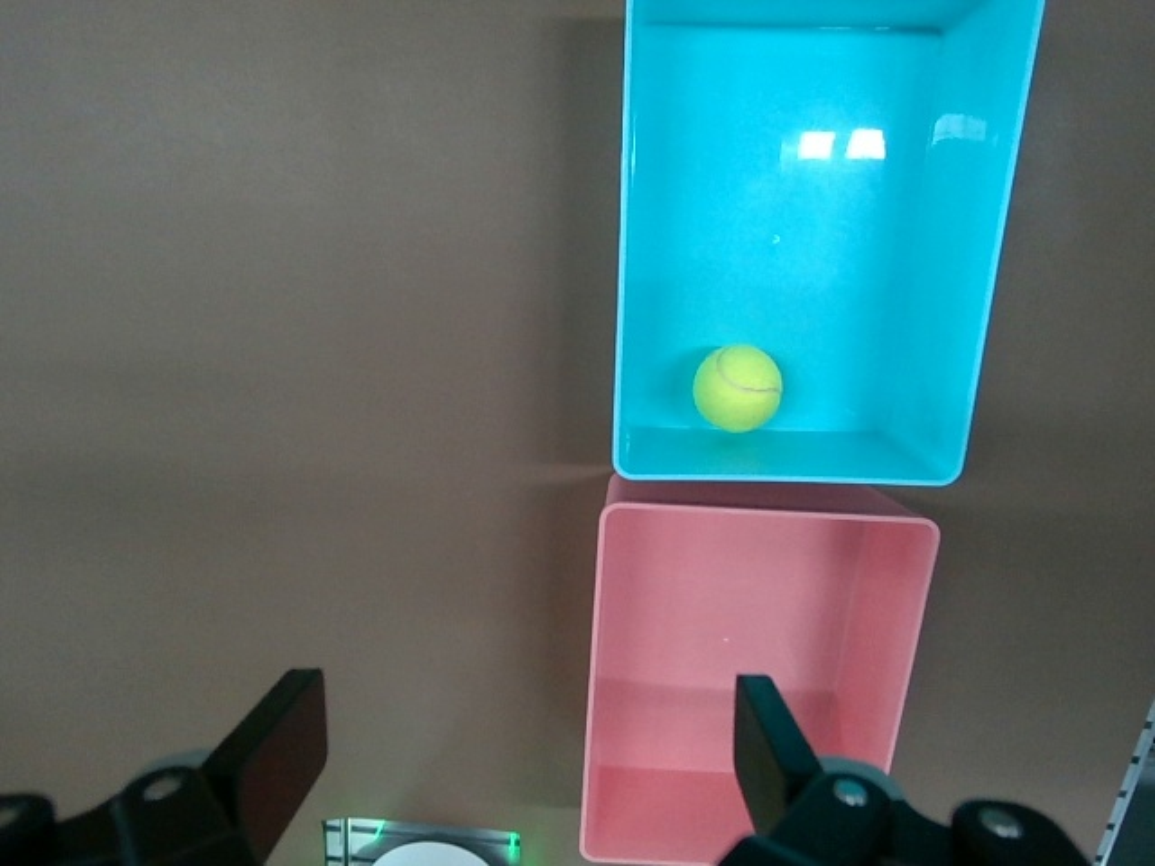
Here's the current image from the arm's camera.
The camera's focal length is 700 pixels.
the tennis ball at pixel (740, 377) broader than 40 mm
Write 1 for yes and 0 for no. 1
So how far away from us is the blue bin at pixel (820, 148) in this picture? Maybe 51.5 cm.
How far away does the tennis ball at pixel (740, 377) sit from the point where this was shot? Estimated at 49.7 cm.
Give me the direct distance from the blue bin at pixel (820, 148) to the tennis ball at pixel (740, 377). Roughly 18.4 cm in a straight line.
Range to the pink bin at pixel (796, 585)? About 61.1 cm.
